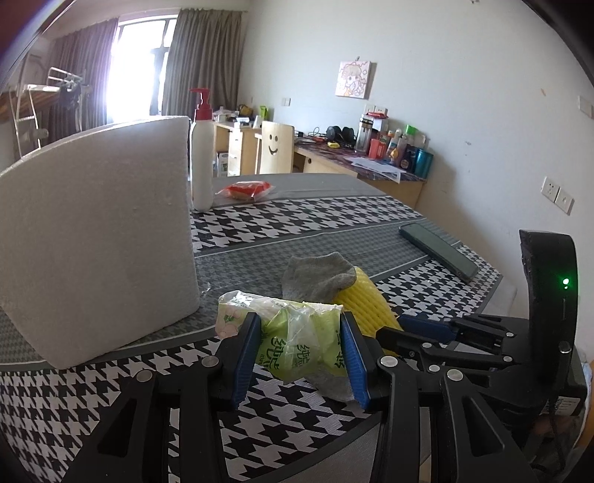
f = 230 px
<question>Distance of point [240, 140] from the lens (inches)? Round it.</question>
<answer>approximately 64 inches</answer>
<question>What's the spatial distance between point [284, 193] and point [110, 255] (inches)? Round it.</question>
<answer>approximately 15 inches</answer>
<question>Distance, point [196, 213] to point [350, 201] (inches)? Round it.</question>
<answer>approximately 12 inches</answer>
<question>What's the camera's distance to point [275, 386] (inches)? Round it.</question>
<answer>approximately 6 inches</answer>
